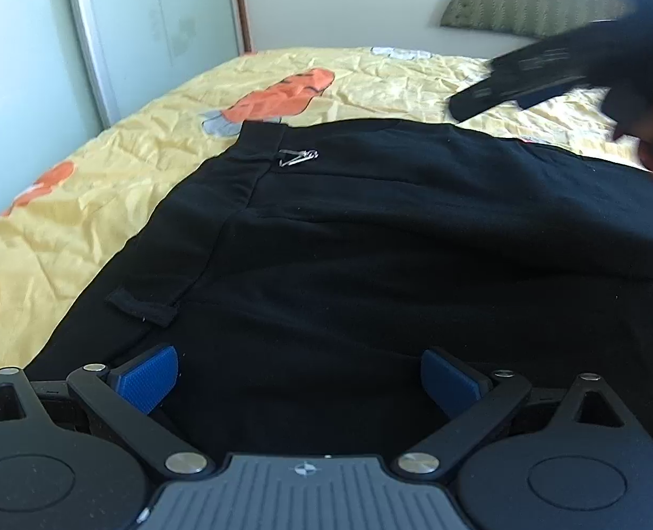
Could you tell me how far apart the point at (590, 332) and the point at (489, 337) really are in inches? 2.1 in
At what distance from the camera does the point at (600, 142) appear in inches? 12.7 in
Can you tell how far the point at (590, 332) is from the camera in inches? 6.0 in
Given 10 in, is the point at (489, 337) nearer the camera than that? Yes
